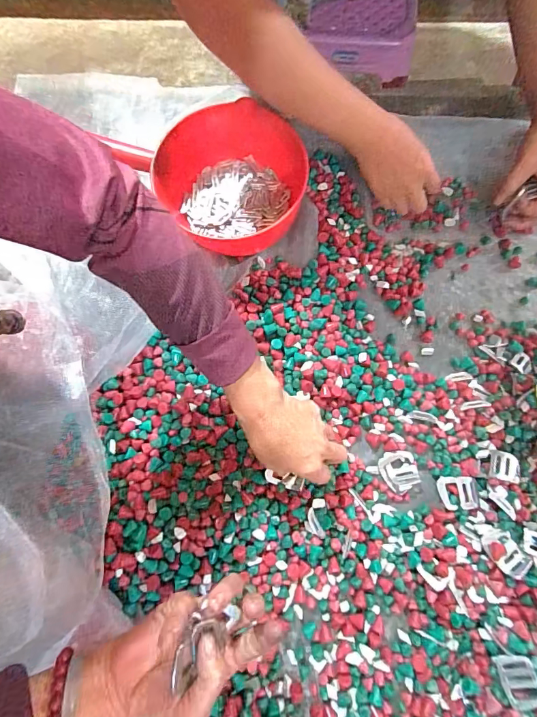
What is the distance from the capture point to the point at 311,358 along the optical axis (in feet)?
1.59

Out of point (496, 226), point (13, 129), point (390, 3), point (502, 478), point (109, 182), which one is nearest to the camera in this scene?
point (13, 129)

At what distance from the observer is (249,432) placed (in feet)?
1.19

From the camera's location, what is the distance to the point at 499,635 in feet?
1.32

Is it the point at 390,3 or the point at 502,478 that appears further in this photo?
the point at 390,3

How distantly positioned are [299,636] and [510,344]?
0.42m

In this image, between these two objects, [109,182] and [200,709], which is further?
[200,709]

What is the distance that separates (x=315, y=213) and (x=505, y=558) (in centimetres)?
45.4

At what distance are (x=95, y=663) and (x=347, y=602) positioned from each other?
0.25 m

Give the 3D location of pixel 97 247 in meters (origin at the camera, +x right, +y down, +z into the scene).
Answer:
(-0.114, -0.076, 0.263)

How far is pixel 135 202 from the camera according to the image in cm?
26.4

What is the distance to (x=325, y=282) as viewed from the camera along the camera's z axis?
1.668 feet

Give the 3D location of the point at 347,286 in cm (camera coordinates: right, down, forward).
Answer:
(10.6, -9.8, 51.1)

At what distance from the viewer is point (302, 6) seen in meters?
0.42

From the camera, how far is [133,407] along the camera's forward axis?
1.581 feet

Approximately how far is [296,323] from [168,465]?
22.6 cm

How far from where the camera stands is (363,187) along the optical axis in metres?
0.52

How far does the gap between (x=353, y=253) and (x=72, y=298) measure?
1.136ft

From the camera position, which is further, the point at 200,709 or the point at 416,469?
the point at 416,469

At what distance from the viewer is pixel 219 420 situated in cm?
47.4

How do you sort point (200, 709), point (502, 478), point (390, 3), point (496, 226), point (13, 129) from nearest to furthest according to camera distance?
point (13, 129) < point (200, 709) < point (502, 478) < point (496, 226) < point (390, 3)

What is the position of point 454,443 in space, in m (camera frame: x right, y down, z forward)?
(0.225, 0.099, 0.472)

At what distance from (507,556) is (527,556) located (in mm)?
20
